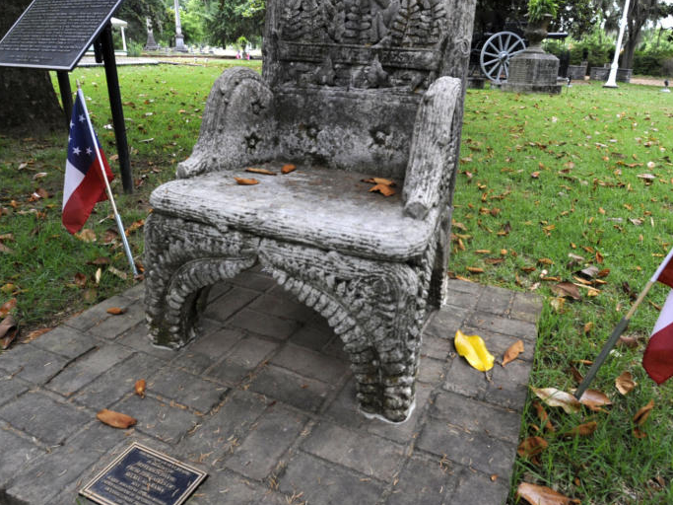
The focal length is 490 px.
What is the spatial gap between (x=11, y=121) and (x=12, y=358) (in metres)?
3.86

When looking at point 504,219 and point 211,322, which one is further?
point 504,219

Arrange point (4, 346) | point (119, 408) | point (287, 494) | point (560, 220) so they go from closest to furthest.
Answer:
1. point (287, 494)
2. point (119, 408)
3. point (4, 346)
4. point (560, 220)

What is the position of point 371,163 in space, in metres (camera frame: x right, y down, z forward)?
(0.18, -0.45, 2.40)

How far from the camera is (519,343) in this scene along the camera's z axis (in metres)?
2.25

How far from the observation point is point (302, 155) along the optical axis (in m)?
2.54

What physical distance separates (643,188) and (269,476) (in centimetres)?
423

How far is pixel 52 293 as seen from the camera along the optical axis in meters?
2.58

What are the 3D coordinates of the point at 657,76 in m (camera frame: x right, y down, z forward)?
(15.17, -8.33, 22.74)

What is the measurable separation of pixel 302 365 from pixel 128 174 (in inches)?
100

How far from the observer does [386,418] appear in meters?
1.79

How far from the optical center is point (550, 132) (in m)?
6.39

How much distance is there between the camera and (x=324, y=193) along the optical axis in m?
1.99

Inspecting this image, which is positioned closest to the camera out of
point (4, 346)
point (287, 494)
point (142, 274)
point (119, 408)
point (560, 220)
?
point (287, 494)

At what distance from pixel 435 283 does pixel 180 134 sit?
13.6 feet

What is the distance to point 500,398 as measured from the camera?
6.32 ft

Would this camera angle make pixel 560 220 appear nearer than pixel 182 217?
No

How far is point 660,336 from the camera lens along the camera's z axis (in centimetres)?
163

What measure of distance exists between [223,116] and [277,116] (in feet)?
1.29

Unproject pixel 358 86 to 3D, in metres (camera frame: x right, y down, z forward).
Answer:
(0.11, -0.82, 2.37)

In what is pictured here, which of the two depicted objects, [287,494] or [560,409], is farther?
[560,409]

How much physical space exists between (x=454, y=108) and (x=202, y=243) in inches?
43.6

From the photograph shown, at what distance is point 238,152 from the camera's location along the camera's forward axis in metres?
2.34
